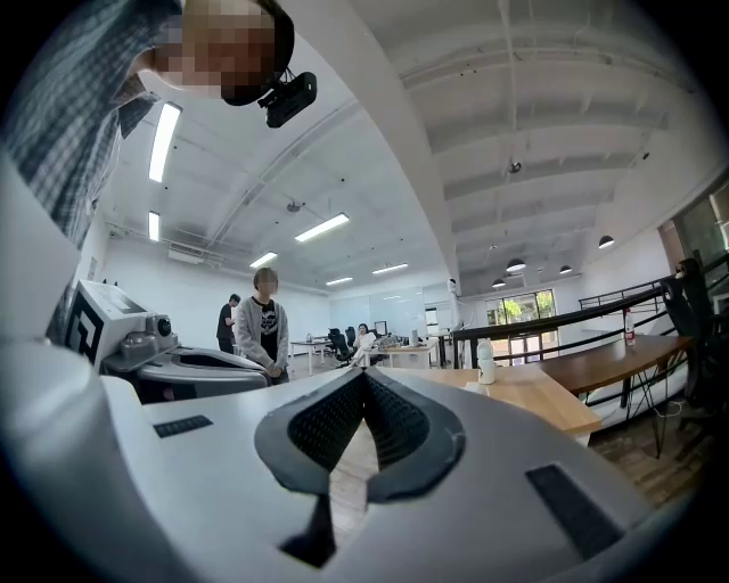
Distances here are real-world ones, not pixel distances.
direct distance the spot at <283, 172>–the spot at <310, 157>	0.48 m
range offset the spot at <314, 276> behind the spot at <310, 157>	4.28 m
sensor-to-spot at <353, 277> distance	6.65 m
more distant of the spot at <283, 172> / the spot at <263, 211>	the spot at <263, 211>
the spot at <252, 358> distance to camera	1.01 m
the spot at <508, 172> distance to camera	2.35 m
